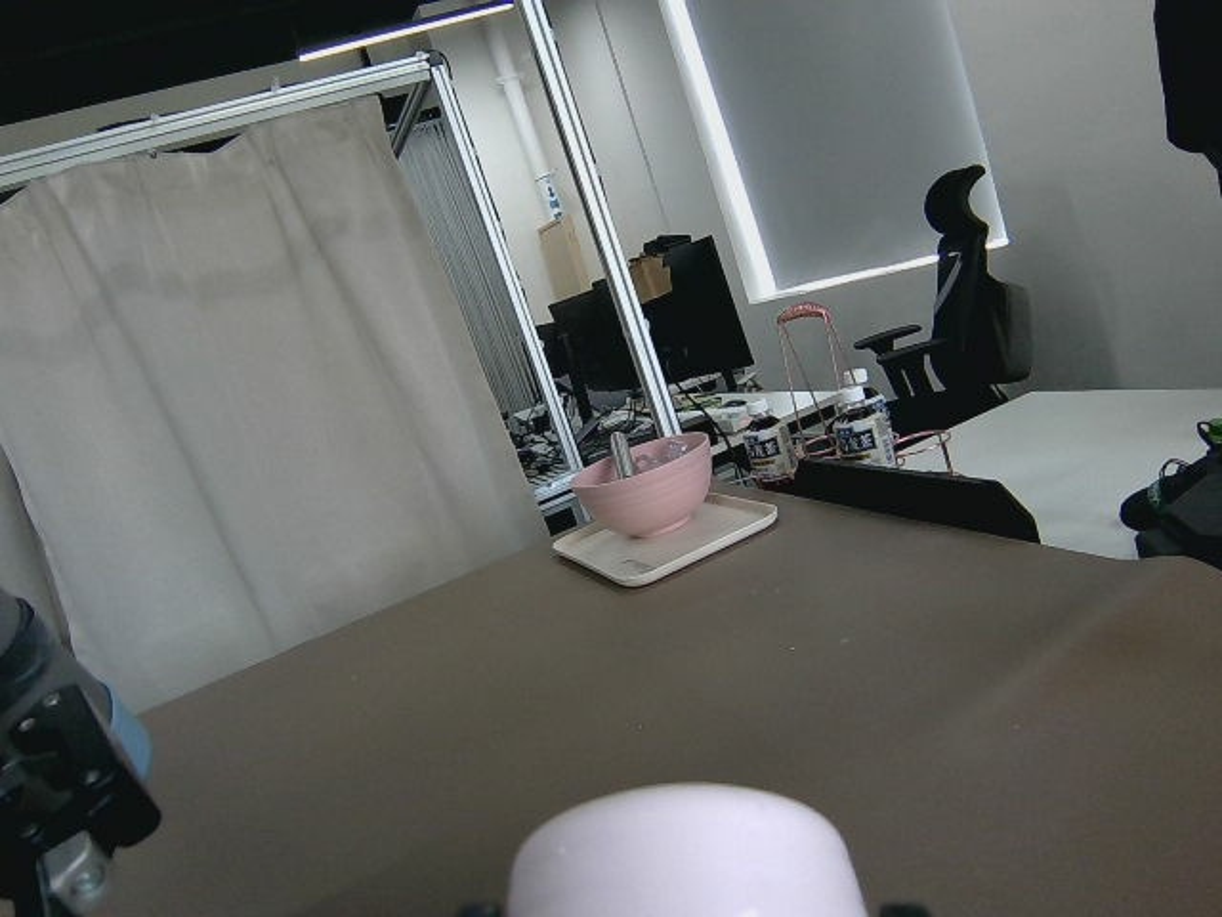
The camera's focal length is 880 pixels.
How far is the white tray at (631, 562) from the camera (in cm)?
115.3
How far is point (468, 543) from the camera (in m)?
1.896
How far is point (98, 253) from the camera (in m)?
1.669
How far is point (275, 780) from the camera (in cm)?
81.7
